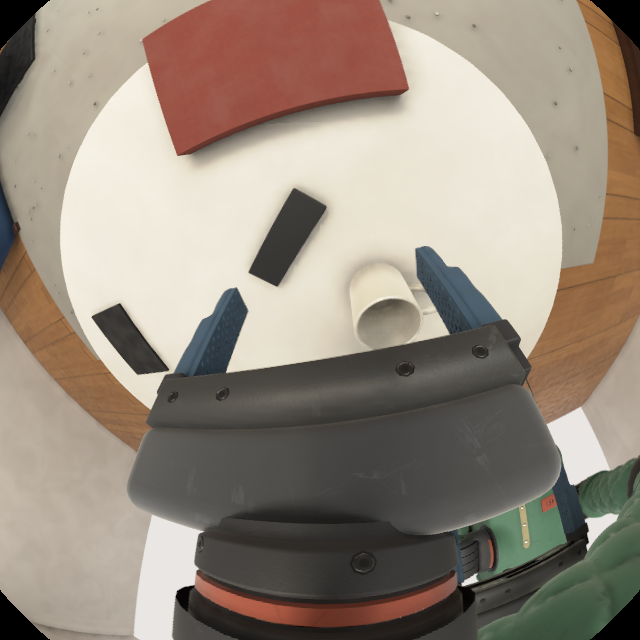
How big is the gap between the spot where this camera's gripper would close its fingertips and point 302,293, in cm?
24.3

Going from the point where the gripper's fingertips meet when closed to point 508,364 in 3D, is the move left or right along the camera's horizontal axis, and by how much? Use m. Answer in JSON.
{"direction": "right", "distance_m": 0.043}

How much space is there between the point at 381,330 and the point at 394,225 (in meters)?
0.152

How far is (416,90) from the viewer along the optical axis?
202 mm

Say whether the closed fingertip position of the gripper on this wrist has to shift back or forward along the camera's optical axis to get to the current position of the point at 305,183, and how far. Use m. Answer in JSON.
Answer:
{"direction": "forward", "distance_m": 0.137}

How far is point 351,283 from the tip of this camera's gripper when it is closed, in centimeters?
22.2

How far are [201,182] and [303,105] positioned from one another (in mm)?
169

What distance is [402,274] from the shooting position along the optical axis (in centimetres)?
36.7

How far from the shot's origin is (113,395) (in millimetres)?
1536

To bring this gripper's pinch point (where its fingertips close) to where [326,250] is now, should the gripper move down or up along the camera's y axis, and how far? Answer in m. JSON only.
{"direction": "up", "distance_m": 0.074}

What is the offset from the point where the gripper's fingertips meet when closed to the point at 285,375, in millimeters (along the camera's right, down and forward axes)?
(-13, 39, -84)

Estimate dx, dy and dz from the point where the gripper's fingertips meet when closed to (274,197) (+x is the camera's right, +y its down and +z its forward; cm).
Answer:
(-6.3, -13.5, 14.8)

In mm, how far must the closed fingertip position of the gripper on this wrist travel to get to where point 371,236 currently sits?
214

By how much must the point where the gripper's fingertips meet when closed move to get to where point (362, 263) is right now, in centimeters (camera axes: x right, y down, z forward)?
(5.8, -5.8, 20.7)

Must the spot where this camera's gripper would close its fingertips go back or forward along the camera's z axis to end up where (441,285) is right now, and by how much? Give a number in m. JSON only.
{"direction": "back", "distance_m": 0.047}

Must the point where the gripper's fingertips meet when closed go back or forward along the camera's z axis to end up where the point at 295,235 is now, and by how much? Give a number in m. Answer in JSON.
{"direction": "forward", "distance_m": 0.170}

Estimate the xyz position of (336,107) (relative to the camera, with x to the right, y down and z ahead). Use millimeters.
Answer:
(20, -252, 225)

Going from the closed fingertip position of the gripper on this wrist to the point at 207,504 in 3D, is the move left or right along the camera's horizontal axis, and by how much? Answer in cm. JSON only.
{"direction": "left", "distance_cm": 2.8}

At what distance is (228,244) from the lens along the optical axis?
339 millimetres

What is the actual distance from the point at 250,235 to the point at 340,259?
0.133 meters
